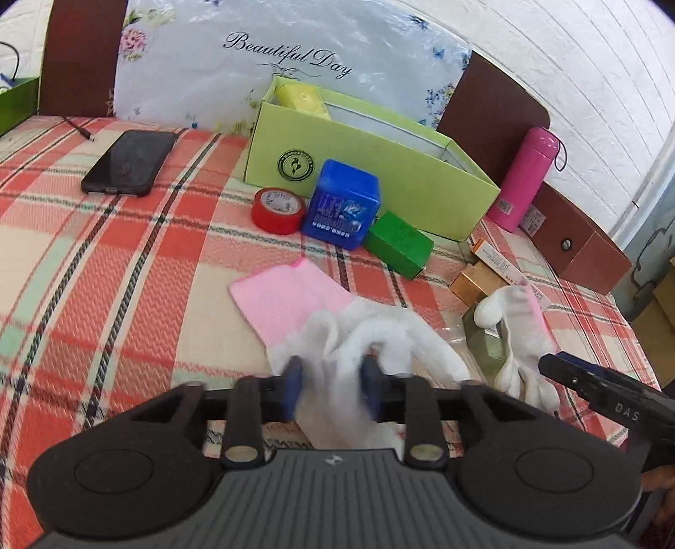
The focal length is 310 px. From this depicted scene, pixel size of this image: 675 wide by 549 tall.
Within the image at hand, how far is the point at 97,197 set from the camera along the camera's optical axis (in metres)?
0.21

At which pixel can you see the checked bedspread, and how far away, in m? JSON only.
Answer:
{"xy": [106, 275], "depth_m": 0.172}

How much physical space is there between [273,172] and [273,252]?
9.7cm

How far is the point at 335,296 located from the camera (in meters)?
0.23

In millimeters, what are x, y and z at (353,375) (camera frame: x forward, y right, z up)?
(130, 9, -38)

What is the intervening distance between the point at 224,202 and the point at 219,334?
0.454 ft

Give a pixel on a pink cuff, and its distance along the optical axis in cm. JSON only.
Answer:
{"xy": [290, 297], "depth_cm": 21.6}

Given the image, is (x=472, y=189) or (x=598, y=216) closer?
(x=472, y=189)

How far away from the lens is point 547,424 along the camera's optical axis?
0.199 feet

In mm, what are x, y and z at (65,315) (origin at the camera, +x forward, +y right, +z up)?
(139, -164, -18)

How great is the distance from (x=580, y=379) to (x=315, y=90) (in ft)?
1.40

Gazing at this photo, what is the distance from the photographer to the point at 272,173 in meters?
0.29

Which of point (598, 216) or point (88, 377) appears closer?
point (88, 377)

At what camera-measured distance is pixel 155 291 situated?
0.593ft

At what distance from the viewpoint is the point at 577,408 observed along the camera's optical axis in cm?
24.9

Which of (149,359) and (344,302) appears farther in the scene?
(344,302)

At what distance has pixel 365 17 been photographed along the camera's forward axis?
0.30 m

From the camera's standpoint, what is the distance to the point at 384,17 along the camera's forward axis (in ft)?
0.97

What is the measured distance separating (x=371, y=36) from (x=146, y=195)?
33.9 cm
